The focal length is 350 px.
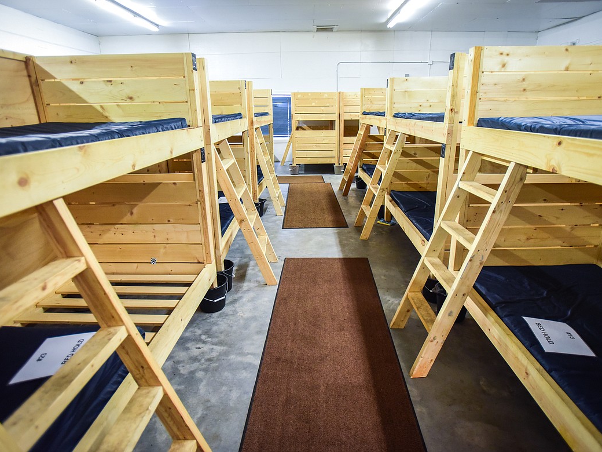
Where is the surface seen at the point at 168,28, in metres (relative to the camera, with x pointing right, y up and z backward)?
(-3.21, 4.80, -8.50)

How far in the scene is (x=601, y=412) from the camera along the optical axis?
111 cm

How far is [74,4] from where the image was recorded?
6333 millimetres

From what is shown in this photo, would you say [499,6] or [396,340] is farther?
[499,6]

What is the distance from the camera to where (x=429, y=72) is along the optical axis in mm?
9321

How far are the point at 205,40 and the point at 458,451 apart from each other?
32.9 ft

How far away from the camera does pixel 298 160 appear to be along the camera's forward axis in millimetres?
7593

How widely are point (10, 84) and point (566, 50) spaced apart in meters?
3.09

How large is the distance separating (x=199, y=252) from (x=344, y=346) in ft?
3.85

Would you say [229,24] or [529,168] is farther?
[229,24]

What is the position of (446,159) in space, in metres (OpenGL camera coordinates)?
(1.03, 0.47, -2.42)

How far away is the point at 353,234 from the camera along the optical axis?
13.7 feet

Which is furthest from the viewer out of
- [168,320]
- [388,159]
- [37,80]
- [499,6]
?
[499,6]

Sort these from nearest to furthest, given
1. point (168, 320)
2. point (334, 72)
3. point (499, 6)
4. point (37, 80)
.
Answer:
point (168, 320)
point (37, 80)
point (499, 6)
point (334, 72)

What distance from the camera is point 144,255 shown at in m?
2.51

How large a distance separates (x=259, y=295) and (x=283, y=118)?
8021mm

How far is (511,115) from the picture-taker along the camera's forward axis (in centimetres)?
198

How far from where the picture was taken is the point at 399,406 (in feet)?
5.63

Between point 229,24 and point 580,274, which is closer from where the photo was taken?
point 580,274

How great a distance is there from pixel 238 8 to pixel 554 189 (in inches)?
263

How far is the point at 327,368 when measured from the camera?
1.98 metres

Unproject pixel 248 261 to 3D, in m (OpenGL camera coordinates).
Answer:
(-0.53, -0.36, -3.50)

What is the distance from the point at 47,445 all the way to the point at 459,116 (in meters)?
2.60
